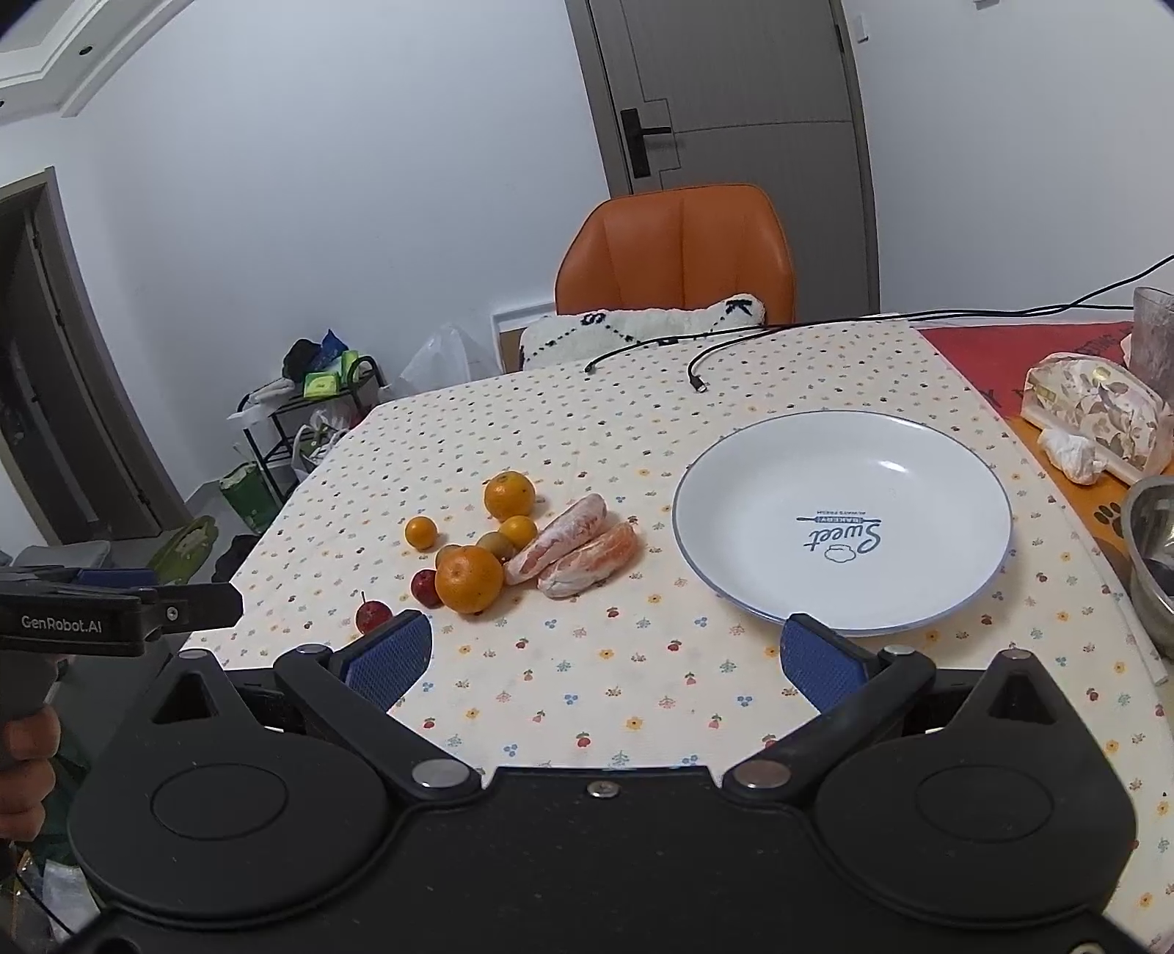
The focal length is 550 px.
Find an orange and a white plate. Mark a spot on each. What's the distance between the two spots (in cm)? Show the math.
Orange: pixel (470, 577), depth ~ 32.2 cm
White plate: pixel (862, 521), depth ~ 32.4 cm
Gap across the image ~ 24.8 cm
Depth gap = 32.4 - 32.2 = 0.2 cm
Straight-line distance = sqrt(gap across the image**2 + depth gap**2) = sqrt(24.8**2 + 0.2**2) = 24.8 cm
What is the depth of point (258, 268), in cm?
175.6
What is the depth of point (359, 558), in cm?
41.6
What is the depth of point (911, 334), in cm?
55.3
